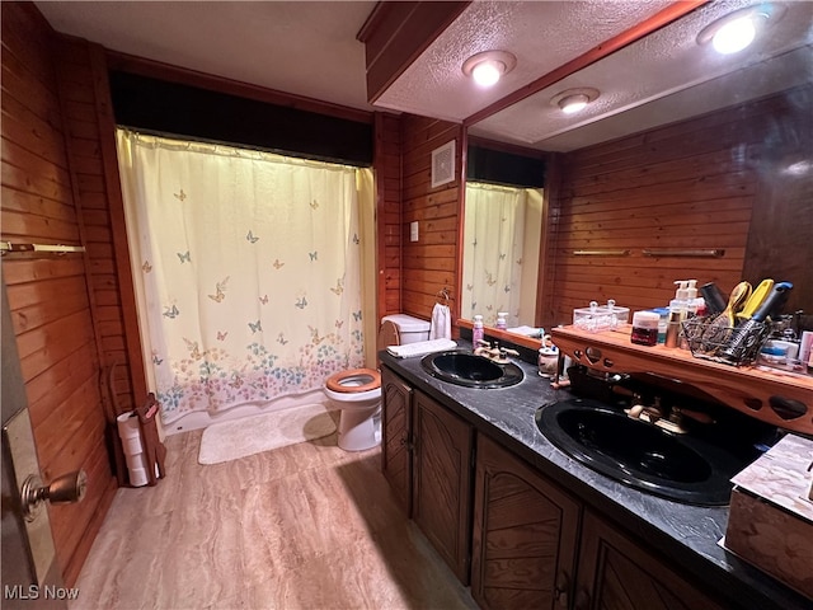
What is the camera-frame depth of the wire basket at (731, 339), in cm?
88.3
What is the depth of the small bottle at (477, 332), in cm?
185.0
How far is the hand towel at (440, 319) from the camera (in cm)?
213.7
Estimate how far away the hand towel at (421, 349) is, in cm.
177.2
